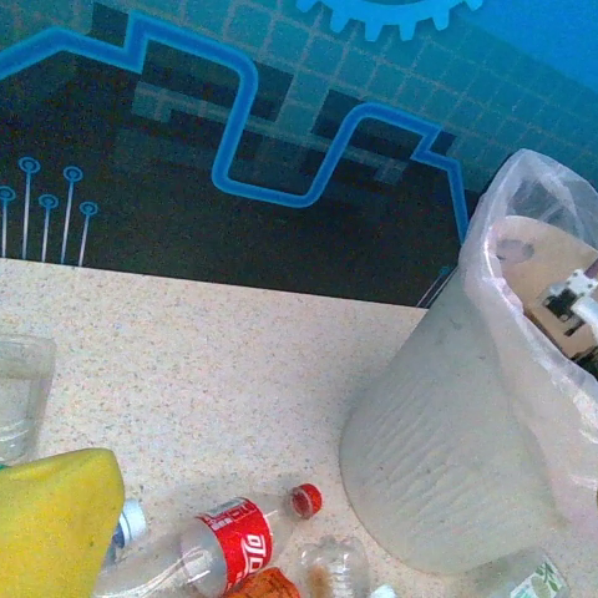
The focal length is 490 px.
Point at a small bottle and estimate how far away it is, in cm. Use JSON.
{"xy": [336, 566], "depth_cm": 42.6}
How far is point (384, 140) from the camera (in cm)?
55.6
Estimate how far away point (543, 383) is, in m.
0.299
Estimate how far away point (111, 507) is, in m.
0.091
